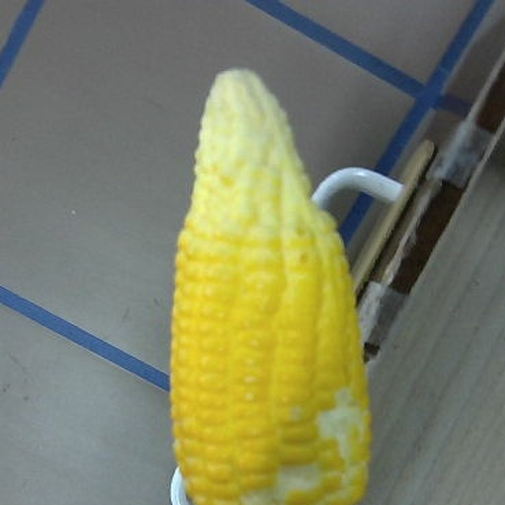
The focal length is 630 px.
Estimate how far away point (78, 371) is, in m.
0.420
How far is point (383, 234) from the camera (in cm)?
24.9
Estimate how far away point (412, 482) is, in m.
0.301
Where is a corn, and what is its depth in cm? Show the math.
Location: (268, 389)
Edges: (171, 363), (363, 363)
Size in pixels = 363 - 171 = 192 px
True size ≈ 4.0 cm
Distance = focal length * true size / size in pixels = 630 * 4.0 / 192 = 13.1 cm
